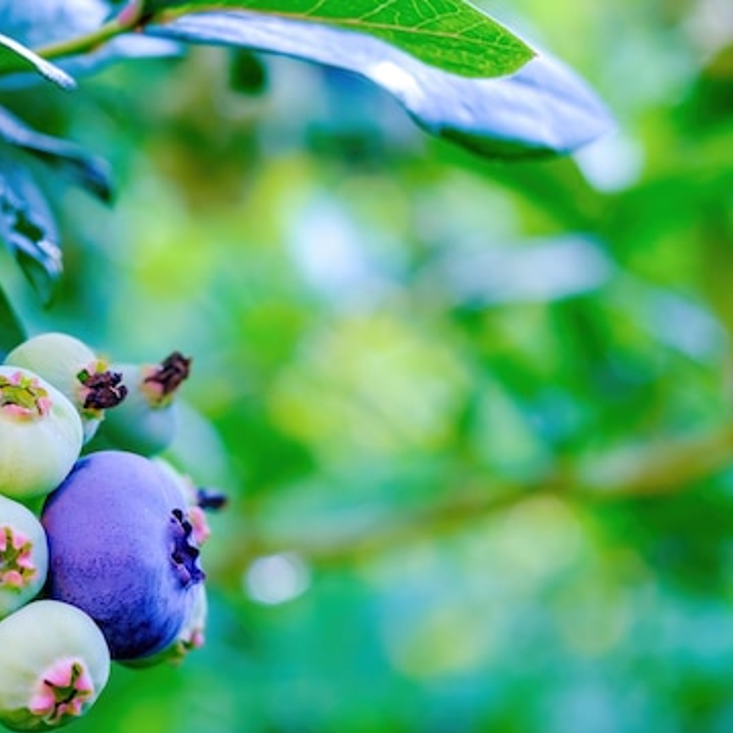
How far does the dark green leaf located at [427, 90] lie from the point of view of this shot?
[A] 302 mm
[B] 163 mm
[B] 163 mm
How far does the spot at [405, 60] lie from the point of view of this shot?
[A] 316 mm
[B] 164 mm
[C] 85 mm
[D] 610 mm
[B] 164 mm
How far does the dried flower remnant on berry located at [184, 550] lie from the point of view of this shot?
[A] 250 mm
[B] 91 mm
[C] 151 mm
[C] 151 mm
